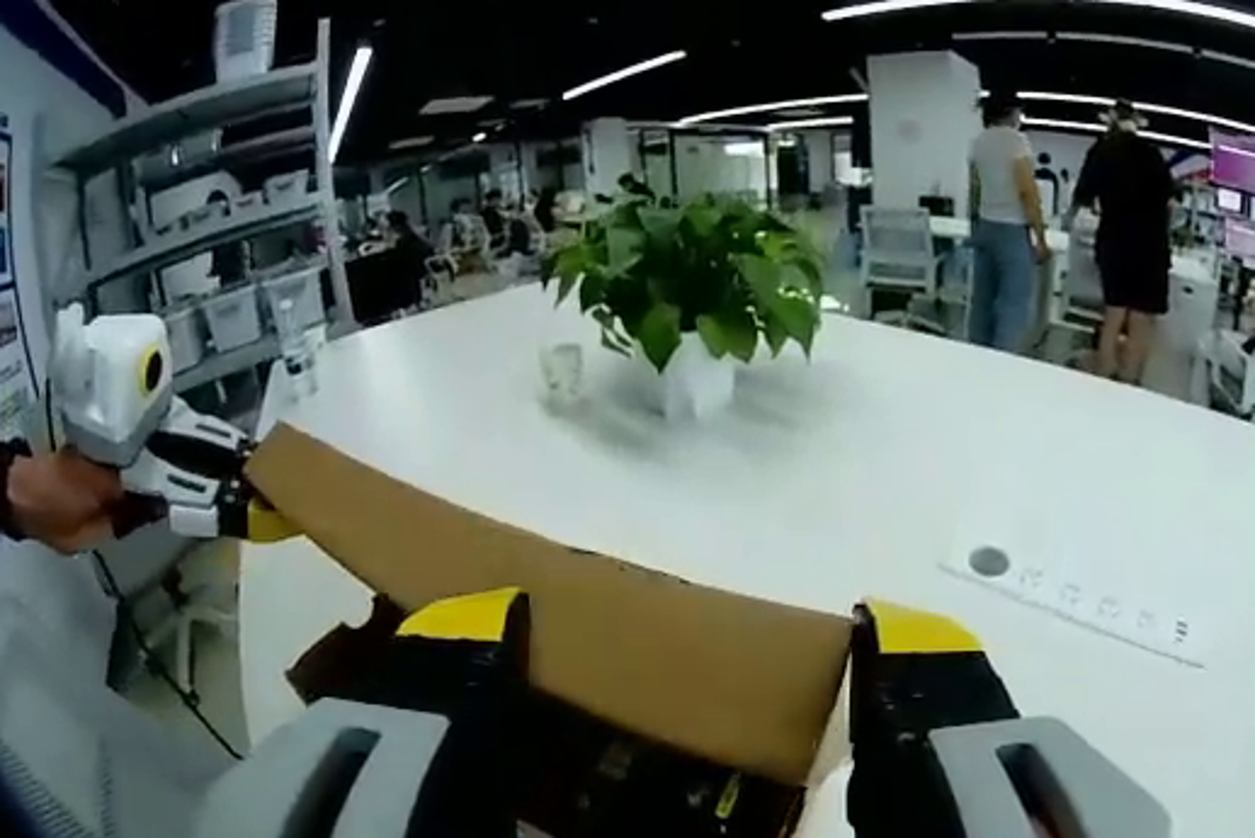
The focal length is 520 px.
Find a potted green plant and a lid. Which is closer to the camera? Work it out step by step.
Potted green plant: pixel (685, 261), depth ≈ 58.9 cm
Lid: pixel (588, 625), depth ≈ 10.7 cm
Compare the depths: 10.7 < 58.9
Closer to the camera: lid
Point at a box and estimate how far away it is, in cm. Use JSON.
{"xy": [345, 659], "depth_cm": 23.8}
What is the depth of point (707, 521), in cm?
49.4
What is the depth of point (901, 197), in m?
5.009
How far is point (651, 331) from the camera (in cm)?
56.7
